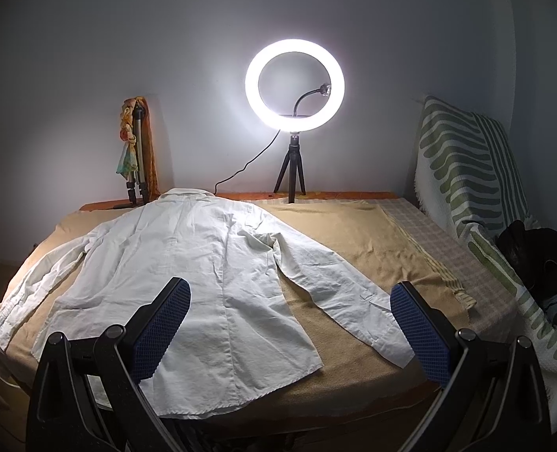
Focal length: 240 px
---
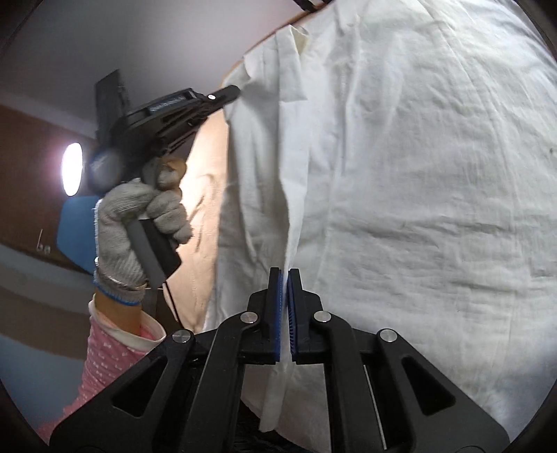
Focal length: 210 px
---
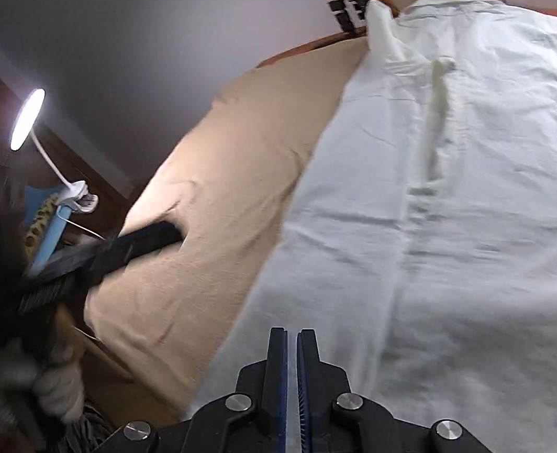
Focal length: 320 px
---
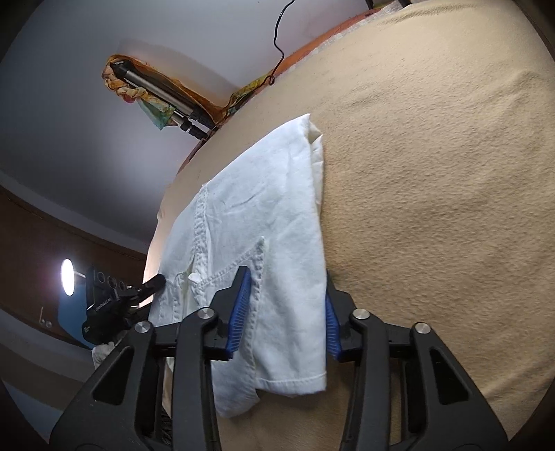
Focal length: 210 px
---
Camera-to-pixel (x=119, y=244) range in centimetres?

128.7 cm.

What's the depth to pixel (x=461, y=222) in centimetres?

7.1 cm.

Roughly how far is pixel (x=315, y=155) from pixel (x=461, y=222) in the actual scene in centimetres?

10.4 cm.

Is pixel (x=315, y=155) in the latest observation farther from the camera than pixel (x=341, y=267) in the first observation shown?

No.

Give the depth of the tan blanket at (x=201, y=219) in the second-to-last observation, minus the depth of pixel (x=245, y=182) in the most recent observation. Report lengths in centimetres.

18.3 cm.

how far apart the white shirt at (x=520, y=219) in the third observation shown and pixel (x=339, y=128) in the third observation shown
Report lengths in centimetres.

17.9 cm.

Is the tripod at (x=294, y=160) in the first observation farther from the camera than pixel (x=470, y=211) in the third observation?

Yes.

